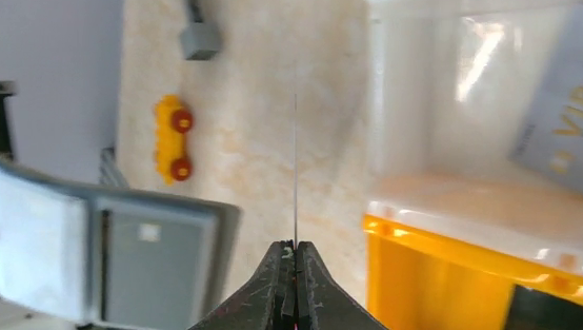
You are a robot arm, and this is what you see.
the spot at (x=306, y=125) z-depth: 15.8 in.
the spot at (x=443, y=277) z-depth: 12.0 in.
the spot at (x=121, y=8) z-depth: 29.3 in.
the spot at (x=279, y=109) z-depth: 16.9 in.
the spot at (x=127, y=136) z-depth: 29.8 in.
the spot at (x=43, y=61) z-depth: 28.3 in.
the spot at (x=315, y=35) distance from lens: 14.9 in.
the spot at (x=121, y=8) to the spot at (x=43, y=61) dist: 5.7 in.
